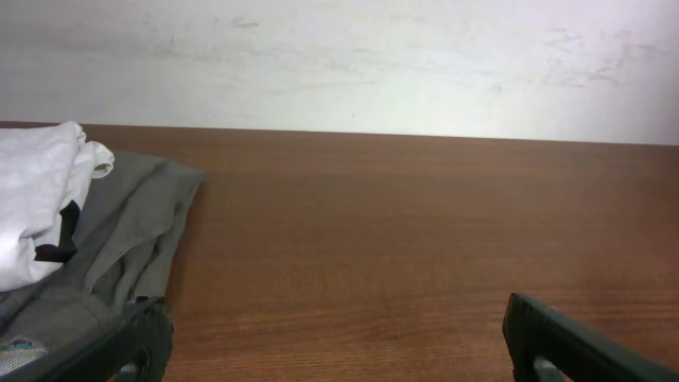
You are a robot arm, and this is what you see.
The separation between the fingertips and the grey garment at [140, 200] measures 31 centimeters.
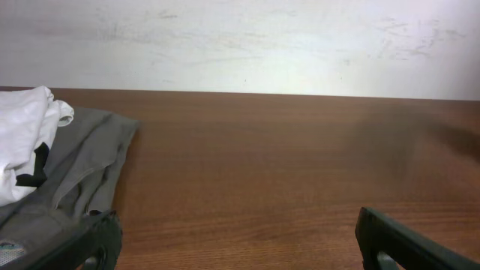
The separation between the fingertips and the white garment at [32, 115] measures 32 centimeters.
